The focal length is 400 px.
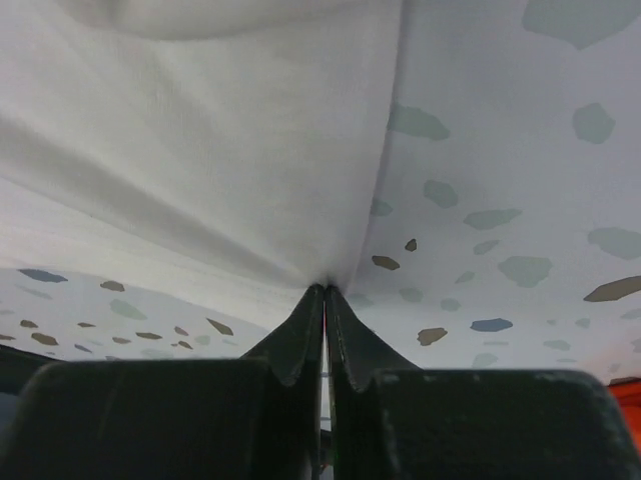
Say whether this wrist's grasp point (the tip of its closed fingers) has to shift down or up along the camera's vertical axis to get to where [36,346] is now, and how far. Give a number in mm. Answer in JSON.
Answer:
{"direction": "down", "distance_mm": 43}

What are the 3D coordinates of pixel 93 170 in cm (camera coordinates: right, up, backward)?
(-6.6, 2.1, -11.0)

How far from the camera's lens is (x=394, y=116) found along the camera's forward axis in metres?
0.086

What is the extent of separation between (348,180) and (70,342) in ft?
0.694

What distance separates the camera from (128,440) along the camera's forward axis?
30mm

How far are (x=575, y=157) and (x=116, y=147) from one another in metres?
0.113

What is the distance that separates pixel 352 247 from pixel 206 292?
0.226ft

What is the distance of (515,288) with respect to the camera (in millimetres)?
135

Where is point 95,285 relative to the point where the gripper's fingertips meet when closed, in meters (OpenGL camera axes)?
(-0.097, 0.001, -0.016)

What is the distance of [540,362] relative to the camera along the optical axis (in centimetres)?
18.4

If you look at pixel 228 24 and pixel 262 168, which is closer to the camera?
pixel 228 24

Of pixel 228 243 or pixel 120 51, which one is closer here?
pixel 120 51

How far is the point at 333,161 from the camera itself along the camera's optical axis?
98 millimetres

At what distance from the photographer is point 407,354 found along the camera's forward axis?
0.191 m

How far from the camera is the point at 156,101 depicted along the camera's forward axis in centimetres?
8.9

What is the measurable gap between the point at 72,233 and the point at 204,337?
0.085m

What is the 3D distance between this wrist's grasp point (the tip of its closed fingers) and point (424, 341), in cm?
5.8

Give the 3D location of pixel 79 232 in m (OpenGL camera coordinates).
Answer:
(-0.086, 0.005, -0.135)

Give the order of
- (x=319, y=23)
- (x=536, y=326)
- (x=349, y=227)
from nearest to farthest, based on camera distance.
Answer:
(x=319, y=23) → (x=349, y=227) → (x=536, y=326)

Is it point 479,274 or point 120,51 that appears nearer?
point 120,51

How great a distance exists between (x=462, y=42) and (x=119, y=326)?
19.9cm

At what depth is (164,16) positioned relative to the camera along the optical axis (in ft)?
0.241

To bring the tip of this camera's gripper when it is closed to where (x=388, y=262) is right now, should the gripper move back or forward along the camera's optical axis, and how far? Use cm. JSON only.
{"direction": "back", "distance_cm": 1.9}

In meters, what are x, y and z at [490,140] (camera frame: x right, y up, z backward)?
(0.037, 0.024, -0.089)

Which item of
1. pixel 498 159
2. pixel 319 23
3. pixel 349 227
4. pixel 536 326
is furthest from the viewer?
pixel 536 326

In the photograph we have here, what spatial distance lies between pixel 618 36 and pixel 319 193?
2.75 inches

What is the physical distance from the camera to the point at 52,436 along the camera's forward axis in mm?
30
